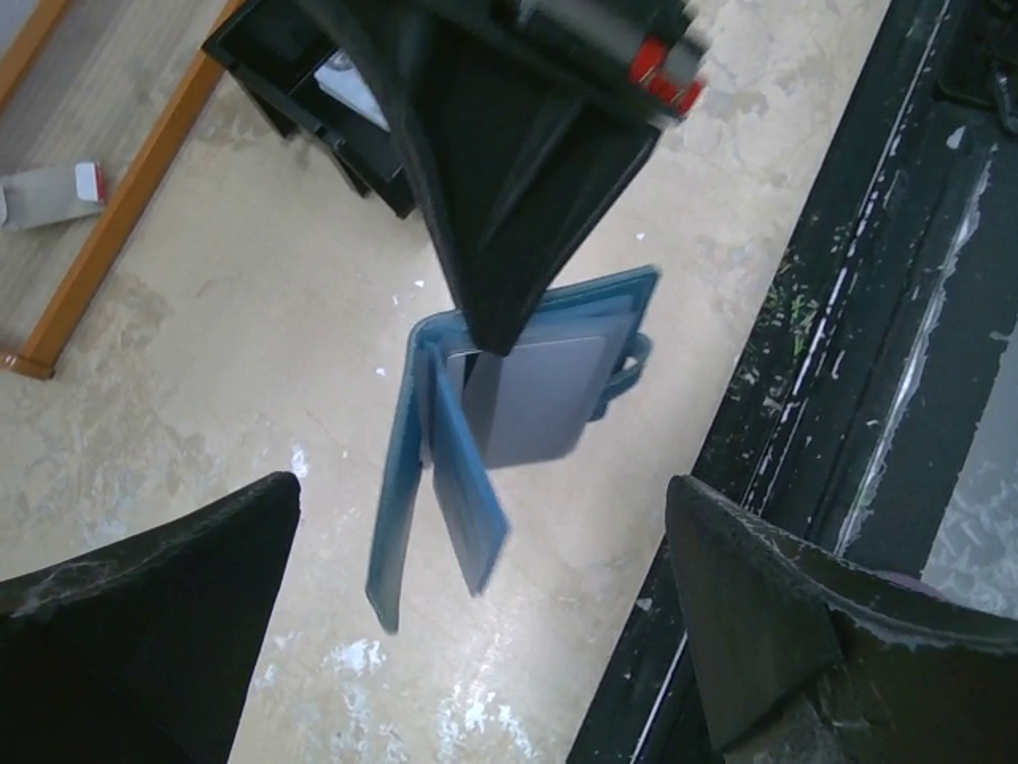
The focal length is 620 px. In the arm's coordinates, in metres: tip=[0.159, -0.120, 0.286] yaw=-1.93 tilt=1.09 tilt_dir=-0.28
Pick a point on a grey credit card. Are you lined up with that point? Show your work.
Grey credit card: at (533, 398)
Where the gripper would land, going straight down: (493, 496)
Gap right in the image ≈ 0.004 m
Gap up in the image ≈ 0.040 m
Image right, in the arm's axes = (cos(yaw), sin(yaw)) = (cos(-1.93), sin(-1.93)) = (-0.352, -0.936)
Image up, in the arm's axes = (-sin(yaw), cos(yaw)) = (0.936, -0.352)
Move = gap right · image right + gap up · image up = 0.004 · (-0.352, -0.936) + 0.040 · (0.936, -0.352) = (0.036, -0.018) m
Goal = tip + move = (0.159, -0.120) + (0.036, -0.018) = (0.195, -0.138) m
Distance to move = √(0.036² + (-0.018)²) = 0.040 m
Lined up (within 0.02 m)? 0.040 ≥ 0.02, so no
